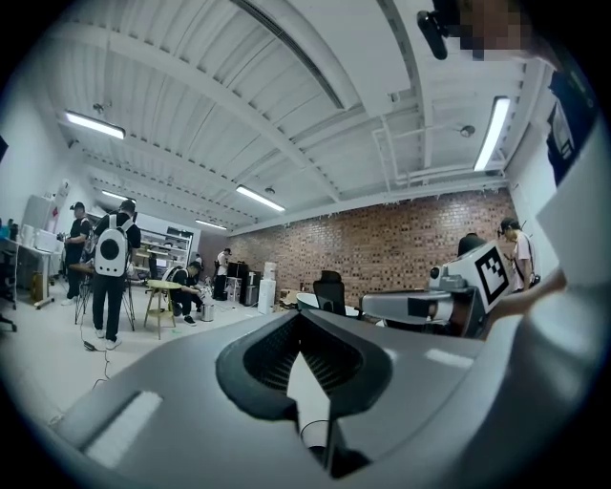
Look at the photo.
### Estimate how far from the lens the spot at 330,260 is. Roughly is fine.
Around 3.0 m.

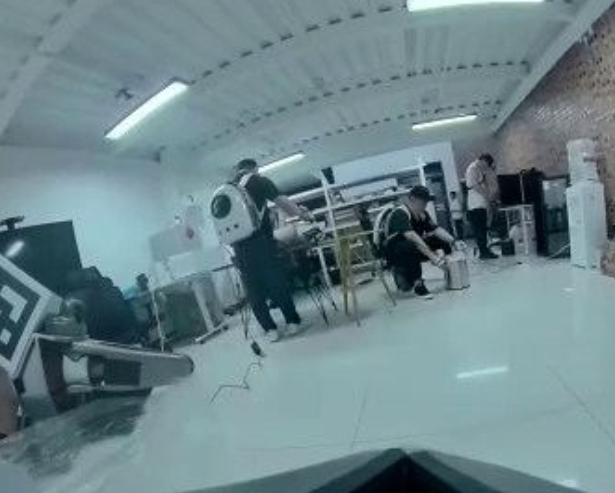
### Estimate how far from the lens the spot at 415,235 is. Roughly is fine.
Around 2.5 m.

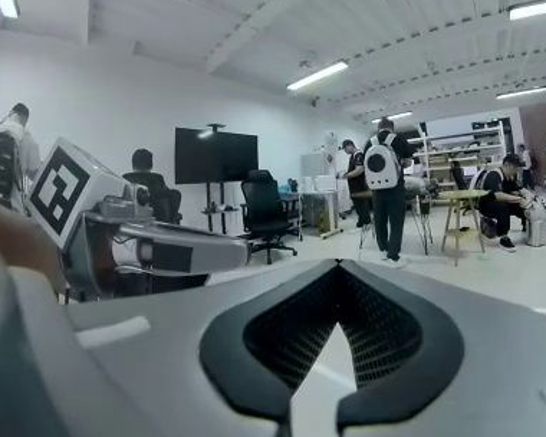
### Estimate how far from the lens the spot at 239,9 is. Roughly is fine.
Around 1.8 m.

